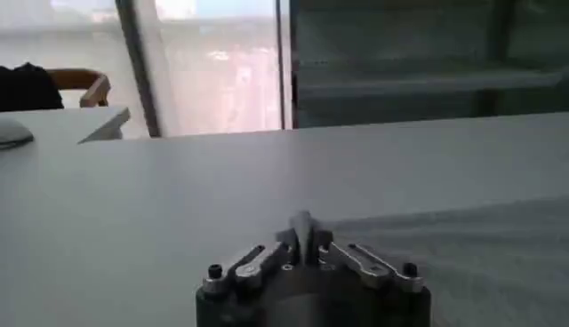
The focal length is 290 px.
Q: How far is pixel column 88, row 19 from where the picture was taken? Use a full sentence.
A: Seen from the camera, pixel column 88, row 19 lies at a depth of 1363 mm.
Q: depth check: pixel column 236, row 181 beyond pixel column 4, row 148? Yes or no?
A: no
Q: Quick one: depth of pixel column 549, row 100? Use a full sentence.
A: The camera's distance to pixel column 549, row 100 comes out to 1063 mm.
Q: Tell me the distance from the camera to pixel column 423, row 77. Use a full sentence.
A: Looking through the camera, pixel column 423, row 77 is about 1010 mm away.
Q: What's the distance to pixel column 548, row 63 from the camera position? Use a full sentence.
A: The distance between the lens and pixel column 548, row 63 is 1049 mm.
